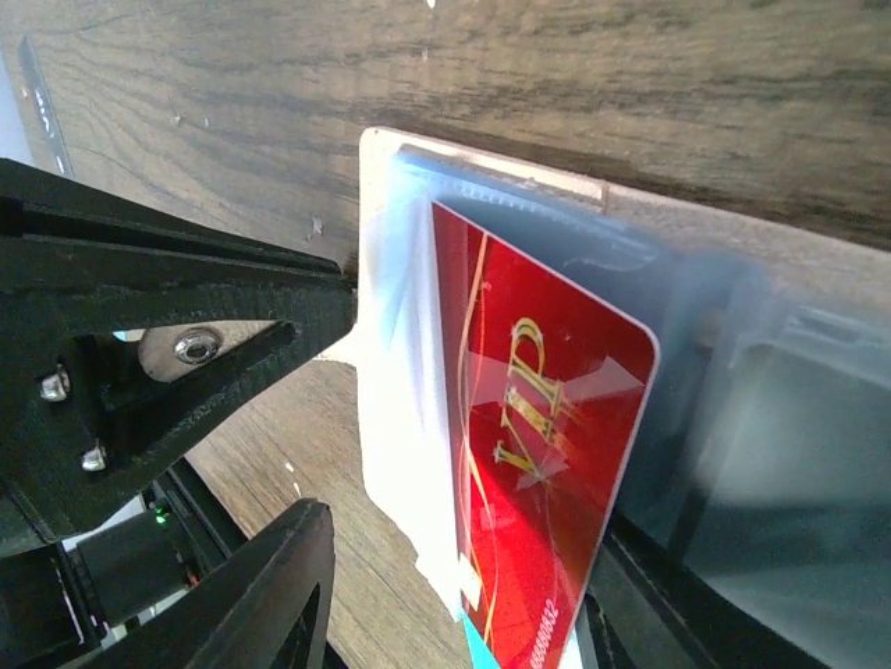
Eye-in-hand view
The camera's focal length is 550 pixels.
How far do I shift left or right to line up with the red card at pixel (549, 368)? 1.5 cm right or so.
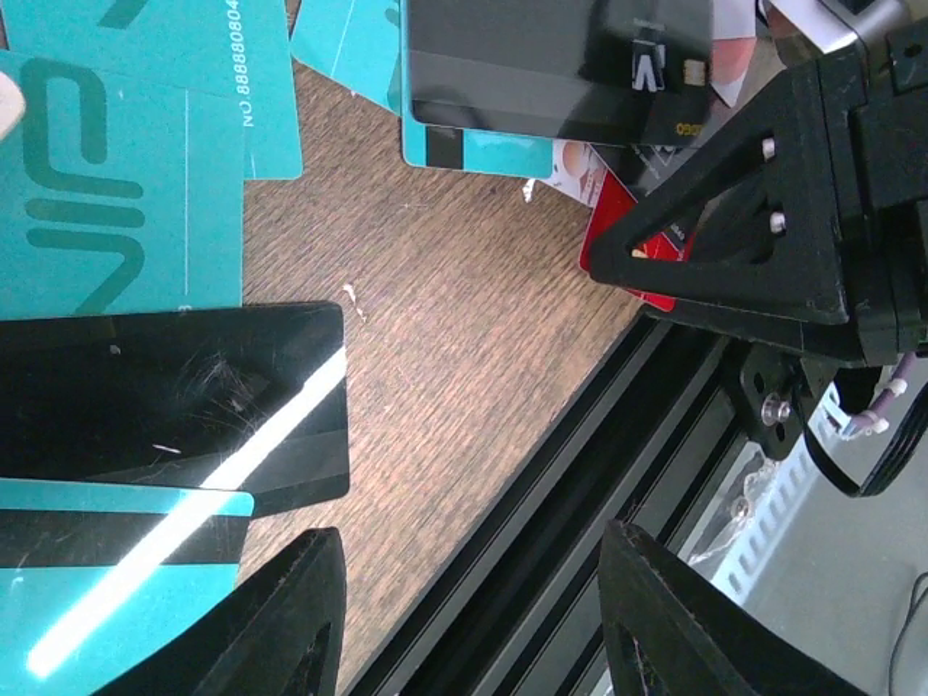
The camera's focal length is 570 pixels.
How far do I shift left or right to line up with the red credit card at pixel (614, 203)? 5.1 cm right or so.
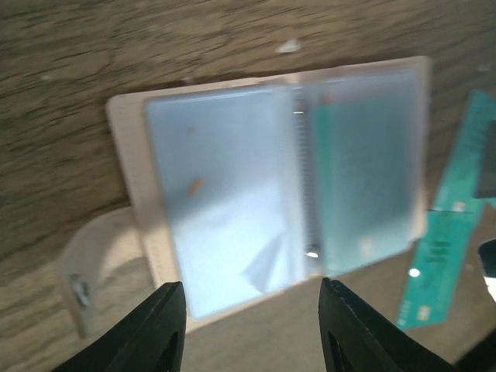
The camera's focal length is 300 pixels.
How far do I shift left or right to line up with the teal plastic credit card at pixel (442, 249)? 13.2 cm right or so.
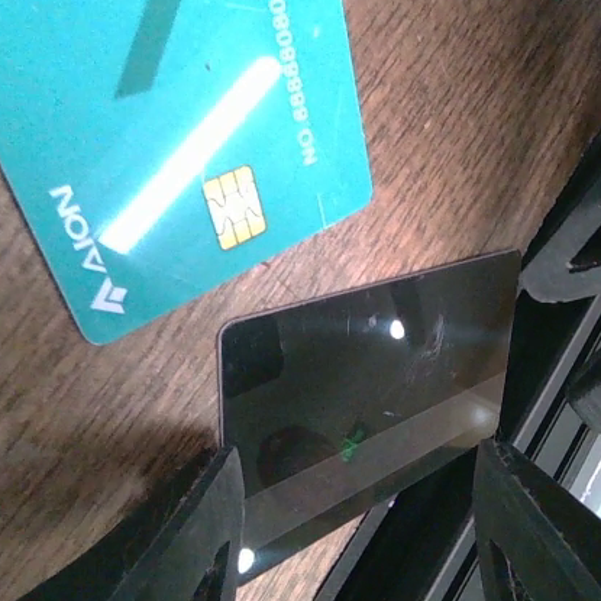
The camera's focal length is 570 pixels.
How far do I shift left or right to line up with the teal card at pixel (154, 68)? 2.6 cm left or so.
